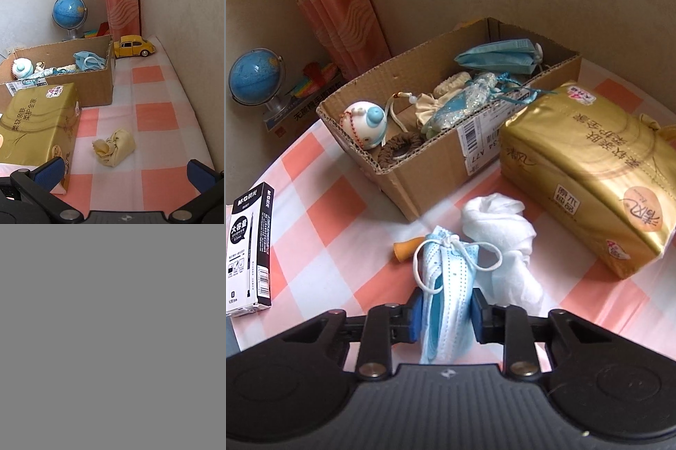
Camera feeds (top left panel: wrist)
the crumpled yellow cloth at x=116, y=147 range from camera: 205 millimeters
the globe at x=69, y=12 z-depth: 912 millimeters
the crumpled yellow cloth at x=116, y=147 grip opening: 31 millimeters
